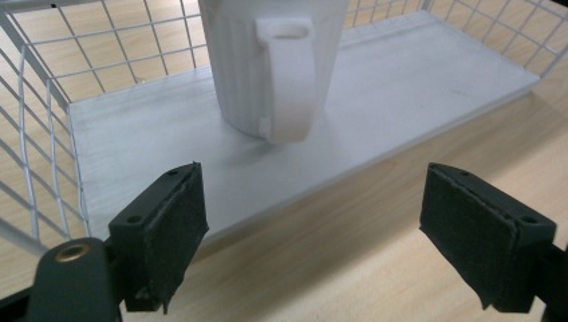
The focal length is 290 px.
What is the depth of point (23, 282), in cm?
15.5
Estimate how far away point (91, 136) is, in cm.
20.2
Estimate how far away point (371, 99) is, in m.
0.242
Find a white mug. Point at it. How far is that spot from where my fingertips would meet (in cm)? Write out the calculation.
Where the fingertips would meet: at (308, 180), depth ≈ 11.4 cm
White mug: at (272, 36), depth ≈ 13.3 cm
Forward = object depth − fingertip depth = 13.3 − 11.4 = 1.9 cm
Right of the fingertips ≈ -1.5 cm
Down from the fingertips ≈ -6.4 cm
Straight-line distance = √(forward² + right² + down²) = √(1.9² + (-1.5)² + (-6.4)²) = 6.8 cm
